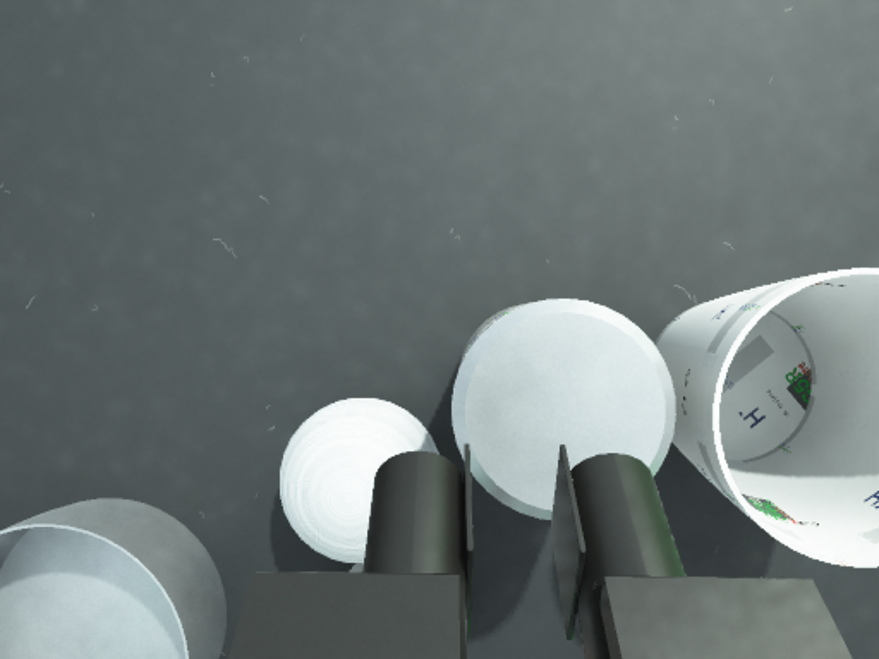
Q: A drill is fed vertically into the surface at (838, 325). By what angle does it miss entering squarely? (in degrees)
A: 86 deg
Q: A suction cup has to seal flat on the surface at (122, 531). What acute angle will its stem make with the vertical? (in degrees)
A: 89 deg
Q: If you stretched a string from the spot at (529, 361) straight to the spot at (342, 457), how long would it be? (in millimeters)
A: 96 mm
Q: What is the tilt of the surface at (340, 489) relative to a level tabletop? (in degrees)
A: 8 deg
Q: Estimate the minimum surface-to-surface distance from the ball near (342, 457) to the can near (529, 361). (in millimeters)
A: 16 mm
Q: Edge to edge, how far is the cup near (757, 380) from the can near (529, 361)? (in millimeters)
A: 10 mm
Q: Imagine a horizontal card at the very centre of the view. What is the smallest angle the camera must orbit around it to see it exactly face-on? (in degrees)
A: 3 deg
